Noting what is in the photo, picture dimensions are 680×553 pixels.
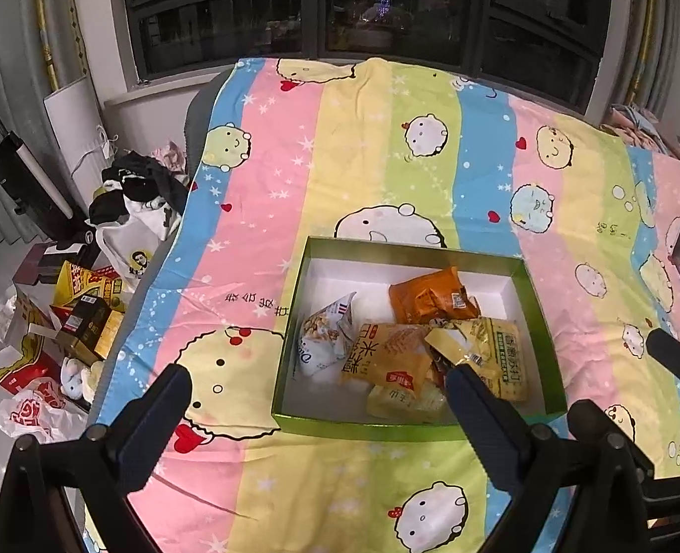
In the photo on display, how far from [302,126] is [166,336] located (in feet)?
1.19

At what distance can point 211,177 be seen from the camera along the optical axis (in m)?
0.42

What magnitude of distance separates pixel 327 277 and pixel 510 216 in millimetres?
362

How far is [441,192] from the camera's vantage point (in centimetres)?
48.2

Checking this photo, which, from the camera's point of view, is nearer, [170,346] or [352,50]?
[170,346]

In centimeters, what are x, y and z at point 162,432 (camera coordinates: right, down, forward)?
(-5.4, 4.8, 7.3)

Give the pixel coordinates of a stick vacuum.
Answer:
(7, 154)

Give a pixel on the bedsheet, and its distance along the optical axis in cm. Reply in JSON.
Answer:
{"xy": [346, 164], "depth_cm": 46.0}

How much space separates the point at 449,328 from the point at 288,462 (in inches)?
7.48

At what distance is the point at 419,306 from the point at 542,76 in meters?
1.39

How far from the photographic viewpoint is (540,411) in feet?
0.80

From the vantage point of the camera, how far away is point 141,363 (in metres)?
0.28

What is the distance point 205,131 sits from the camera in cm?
43.1

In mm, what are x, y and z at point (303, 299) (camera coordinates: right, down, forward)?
(-39, 25, 328)

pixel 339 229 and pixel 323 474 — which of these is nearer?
pixel 323 474

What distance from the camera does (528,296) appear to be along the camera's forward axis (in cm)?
31.0

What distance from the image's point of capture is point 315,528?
0.663 ft

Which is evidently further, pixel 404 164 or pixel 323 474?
pixel 404 164

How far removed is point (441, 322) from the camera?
303 millimetres
